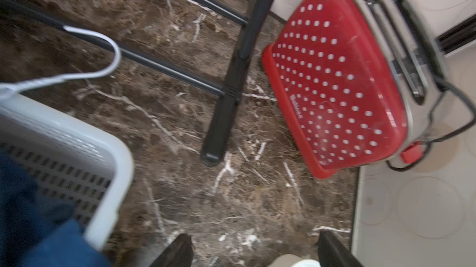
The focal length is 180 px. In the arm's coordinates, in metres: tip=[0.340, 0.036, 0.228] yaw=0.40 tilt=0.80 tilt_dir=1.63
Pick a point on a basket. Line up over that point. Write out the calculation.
Basket: pixel (77, 160)
Going straight down, the gripper lands at: (212, 209)
Gap right in the picture ≈ -0.186 m
Gap up in the picture ≈ 0.063 m
Picture right, in the arm's axes = (cos(yaw), sin(yaw)) = (cos(0.40), sin(0.40)) = (0.921, 0.389)
Picture up, in the arm's axes = (-sin(yaw), cos(yaw)) = (-0.389, 0.921)
Move = gap right × picture right + gap up × picture up = -0.186 × (0.921, 0.389) + 0.063 × (-0.389, 0.921) = (-0.196, -0.014) m
Target = tip + move = (0.340, 0.036) + (-0.196, -0.014) = (0.144, 0.022) m
Distance to move = √((-0.196)² + (-0.014)²) = 0.196 m
Lined up already (within 0.02 m)? 0.196 ≥ 0.02, so no
